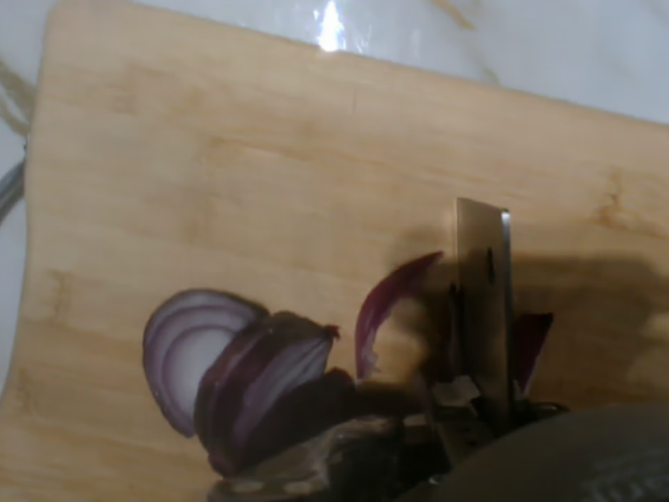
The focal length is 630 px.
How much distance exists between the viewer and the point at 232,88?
0.221 m

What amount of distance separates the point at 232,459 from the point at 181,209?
0.088m

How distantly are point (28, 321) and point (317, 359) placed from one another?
10.7cm

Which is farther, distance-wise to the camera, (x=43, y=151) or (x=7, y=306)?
(x=7, y=306)

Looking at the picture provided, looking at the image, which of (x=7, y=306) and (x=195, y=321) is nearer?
(x=195, y=321)

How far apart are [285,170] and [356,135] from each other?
28mm

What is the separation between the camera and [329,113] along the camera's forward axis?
0.725ft

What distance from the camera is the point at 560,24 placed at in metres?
0.231

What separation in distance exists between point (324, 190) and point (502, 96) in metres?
0.070

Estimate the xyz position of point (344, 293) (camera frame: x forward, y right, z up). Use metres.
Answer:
(0.230, 0.004, -0.016)

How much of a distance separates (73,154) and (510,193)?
0.155 metres

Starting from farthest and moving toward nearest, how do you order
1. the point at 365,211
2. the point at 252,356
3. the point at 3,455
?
the point at 3,455 > the point at 365,211 > the point at 252,356

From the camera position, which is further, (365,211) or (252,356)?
(365,211)

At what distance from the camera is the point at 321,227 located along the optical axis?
227 millimetres

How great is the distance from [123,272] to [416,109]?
0.120 meters

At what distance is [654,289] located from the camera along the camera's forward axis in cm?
22.4

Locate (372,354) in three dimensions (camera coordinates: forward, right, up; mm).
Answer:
(233, 14, -39)

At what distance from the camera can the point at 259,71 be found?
220mm

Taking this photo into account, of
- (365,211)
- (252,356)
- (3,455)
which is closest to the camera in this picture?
(252,356)

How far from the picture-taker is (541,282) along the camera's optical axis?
22.6 centimetres

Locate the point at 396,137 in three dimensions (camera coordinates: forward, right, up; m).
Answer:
(0.221, 0.022, 0.040)

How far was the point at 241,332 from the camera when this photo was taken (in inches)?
8.35

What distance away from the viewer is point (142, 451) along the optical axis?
24.3 cm
